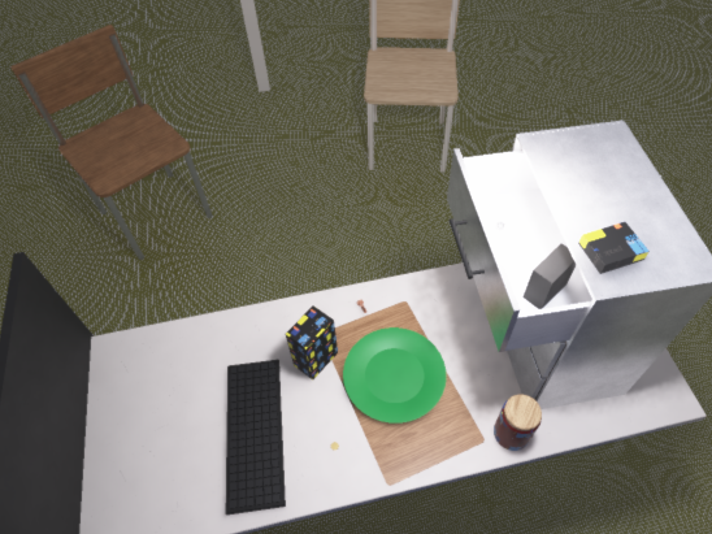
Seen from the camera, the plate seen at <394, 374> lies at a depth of 1.4 metres.
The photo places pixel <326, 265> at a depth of 2.7 metres.
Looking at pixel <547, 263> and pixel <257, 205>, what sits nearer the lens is pixel <547, 263>.
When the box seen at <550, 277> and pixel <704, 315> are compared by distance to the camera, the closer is the box seen at <550, 277>.
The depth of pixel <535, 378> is 1.3 metres.
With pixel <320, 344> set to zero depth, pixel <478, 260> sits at -0.2 metres.
